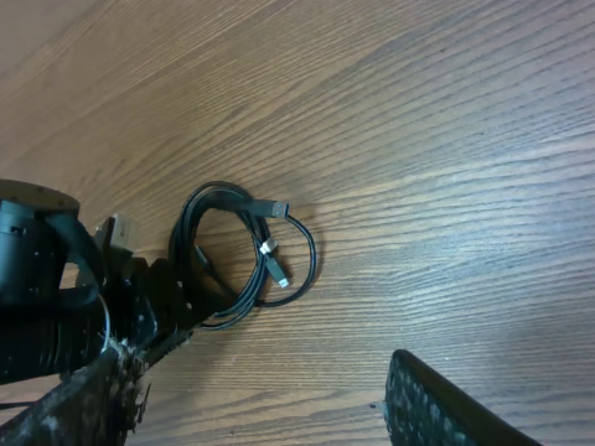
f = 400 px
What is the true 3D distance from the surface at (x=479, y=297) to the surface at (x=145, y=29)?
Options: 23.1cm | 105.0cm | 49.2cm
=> 49.2cm
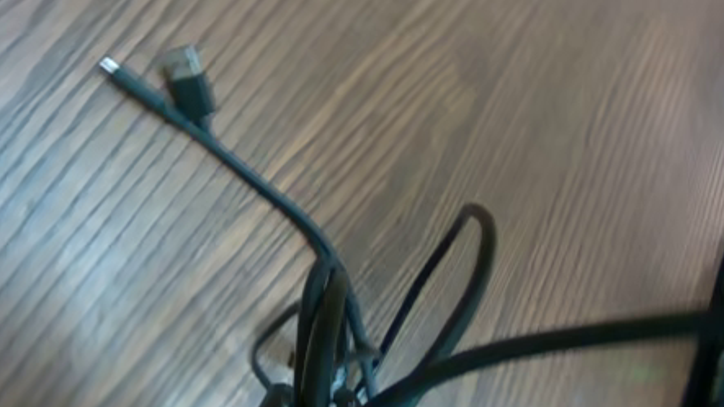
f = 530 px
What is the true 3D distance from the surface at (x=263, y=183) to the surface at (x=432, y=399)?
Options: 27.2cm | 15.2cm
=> 15.2cm
